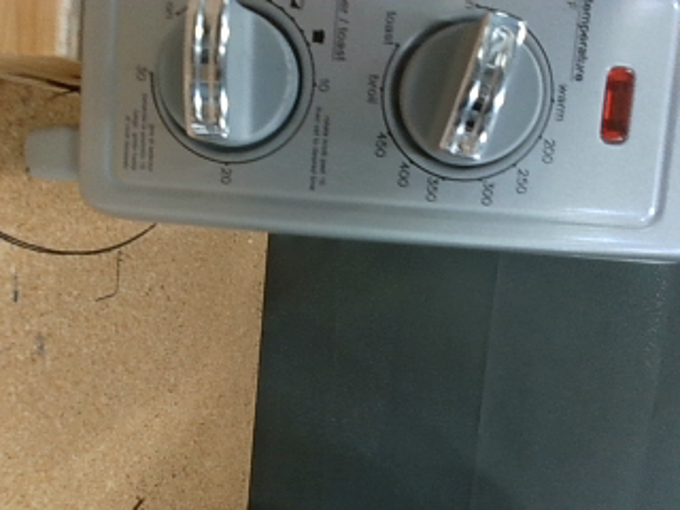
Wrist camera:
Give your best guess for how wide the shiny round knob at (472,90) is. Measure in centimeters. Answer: 3.7 cm
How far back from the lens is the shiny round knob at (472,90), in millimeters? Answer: 145 mm.
